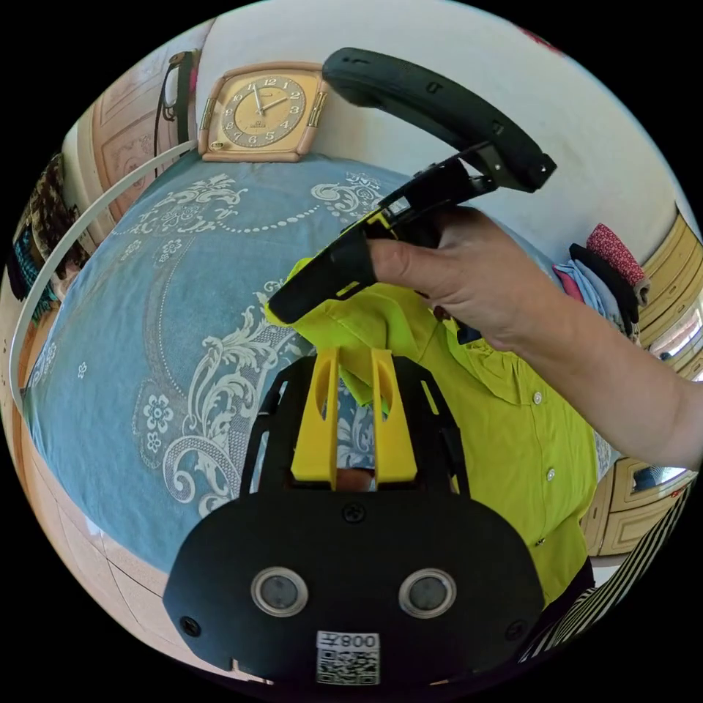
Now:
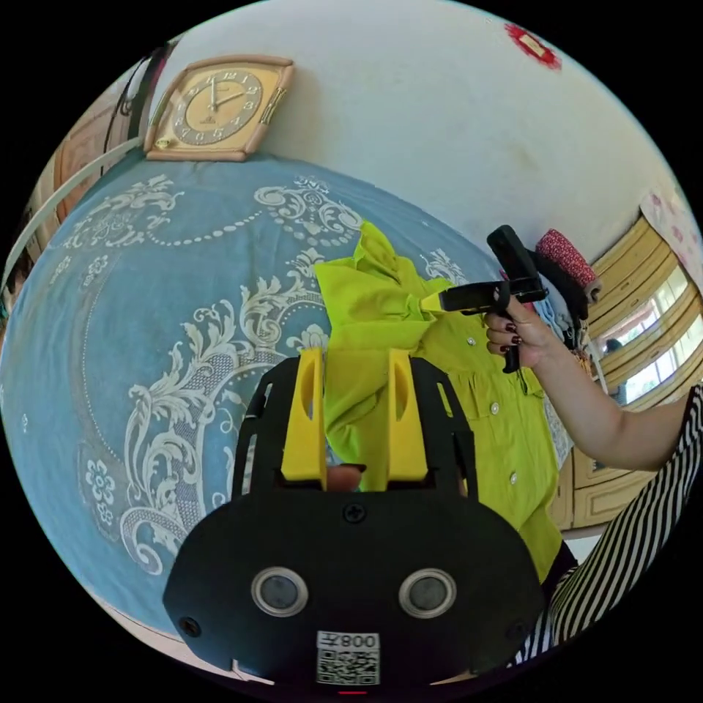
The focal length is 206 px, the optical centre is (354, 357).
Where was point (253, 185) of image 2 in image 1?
[310, 183]
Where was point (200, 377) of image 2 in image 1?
[267, 333]
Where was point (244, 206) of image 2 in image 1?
[303, 201]
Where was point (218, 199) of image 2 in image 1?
[279, 196]
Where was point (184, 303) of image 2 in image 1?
[256, 277]
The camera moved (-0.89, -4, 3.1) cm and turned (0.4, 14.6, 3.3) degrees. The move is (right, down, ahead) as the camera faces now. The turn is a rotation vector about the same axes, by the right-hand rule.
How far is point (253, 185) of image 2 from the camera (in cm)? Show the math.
In image 1: (310, 183)
Lens distortion: too large to triangulate
Estimated depth ≈ 34.6 cm
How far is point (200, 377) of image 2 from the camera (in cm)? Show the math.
In image 1: (267, 333)
Lens distortion: too large to triangulate
Estimated depth ≈ 17.1 cm
